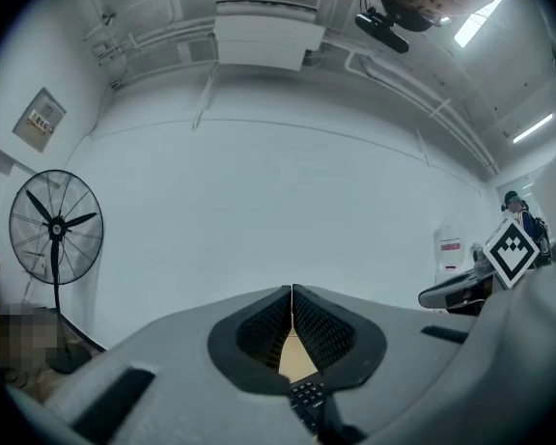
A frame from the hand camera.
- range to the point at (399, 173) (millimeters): 1124
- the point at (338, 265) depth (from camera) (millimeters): 886
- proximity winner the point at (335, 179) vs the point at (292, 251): point at (292, 251)
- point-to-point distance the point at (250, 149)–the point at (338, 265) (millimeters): 1013
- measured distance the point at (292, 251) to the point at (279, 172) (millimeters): 537
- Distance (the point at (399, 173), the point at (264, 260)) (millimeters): 1475
